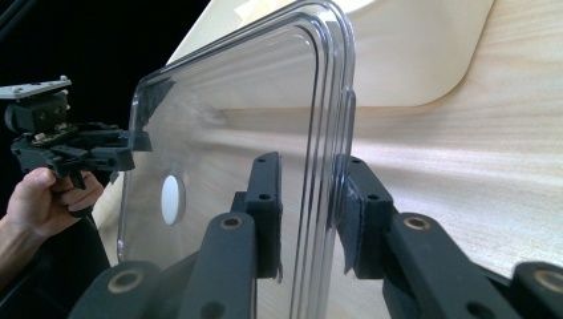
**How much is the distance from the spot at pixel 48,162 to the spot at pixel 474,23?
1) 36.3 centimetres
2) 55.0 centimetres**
1)

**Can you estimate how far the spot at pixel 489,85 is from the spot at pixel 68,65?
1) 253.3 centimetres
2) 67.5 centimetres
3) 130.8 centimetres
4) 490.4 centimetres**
3)

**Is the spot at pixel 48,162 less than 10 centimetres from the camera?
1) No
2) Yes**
1)

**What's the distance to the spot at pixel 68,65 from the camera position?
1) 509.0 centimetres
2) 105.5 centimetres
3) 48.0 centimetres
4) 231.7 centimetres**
2)

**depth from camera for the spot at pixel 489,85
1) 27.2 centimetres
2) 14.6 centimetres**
2)

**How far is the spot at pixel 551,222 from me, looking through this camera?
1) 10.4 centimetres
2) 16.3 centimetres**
1)

